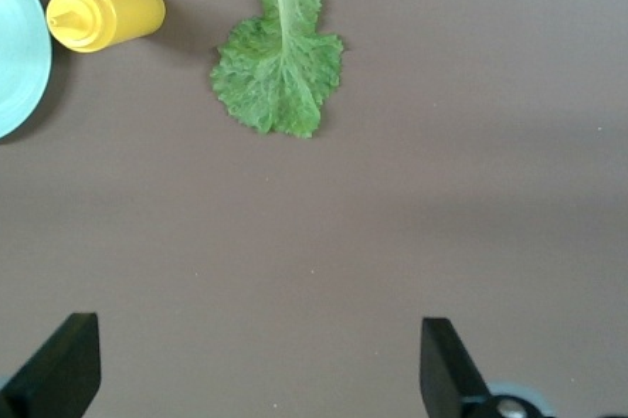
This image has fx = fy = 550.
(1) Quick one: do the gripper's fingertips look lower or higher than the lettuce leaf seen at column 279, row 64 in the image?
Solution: The gripper's fingertips are lower in the image.
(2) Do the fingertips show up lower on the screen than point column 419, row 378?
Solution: No.
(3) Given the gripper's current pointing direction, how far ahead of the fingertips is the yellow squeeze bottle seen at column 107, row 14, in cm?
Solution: 22 cm from the fingertips.
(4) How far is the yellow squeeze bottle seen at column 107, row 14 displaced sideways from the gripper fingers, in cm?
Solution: Close to 12 cm to the left.
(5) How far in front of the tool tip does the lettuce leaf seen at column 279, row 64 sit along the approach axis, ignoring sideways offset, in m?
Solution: Roughly 0.35 m ahead of the tips.
